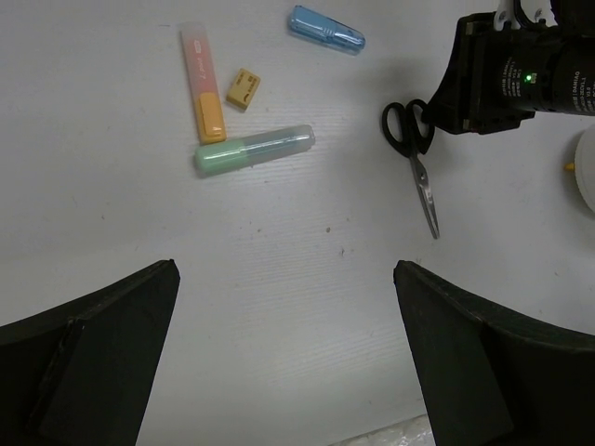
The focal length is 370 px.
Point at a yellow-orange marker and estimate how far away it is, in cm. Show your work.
Location: (197, 48)
Endpoints: (192, 22), (214, 142)
Apparent size = √((214 − 192)² + (142 − 22)²) = 122 px
True size ≈ 11.9 cm
Distance from the camera = focal length × true size ÷ apparent size = 370 × 11.9 ÷ 122 = 36.1 cm
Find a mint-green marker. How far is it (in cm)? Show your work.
Location: (218, 158)
Endpoints: (196, 163), (314, 137)
Apparent size = √((314 − 196)² + (163 − 137)²) = 121 px
True size ≈ 11.7 cm
Distance from the camera = focal length × true size ÷ apparent size = 370 × 11.7 ÷ 121 = 35.8 cm
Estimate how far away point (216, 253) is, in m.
0.33
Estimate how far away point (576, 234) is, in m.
0.46
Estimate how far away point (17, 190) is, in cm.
29.5
